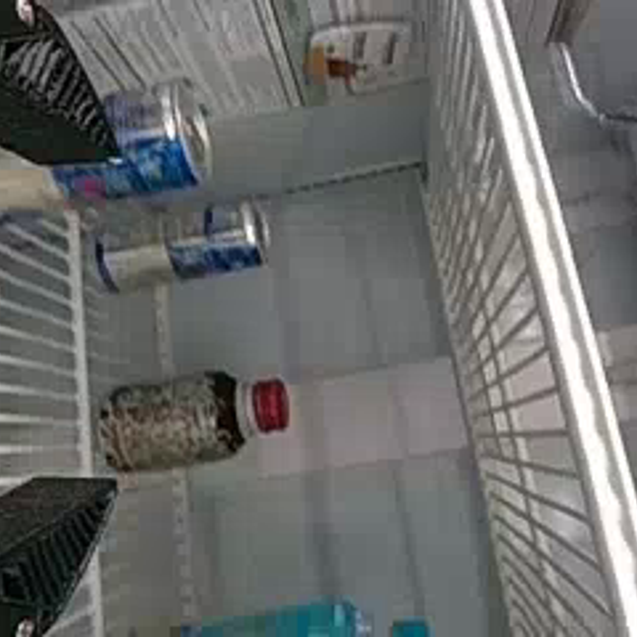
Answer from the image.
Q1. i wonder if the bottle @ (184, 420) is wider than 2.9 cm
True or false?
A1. true

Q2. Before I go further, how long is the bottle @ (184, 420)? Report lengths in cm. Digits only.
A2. 13.1

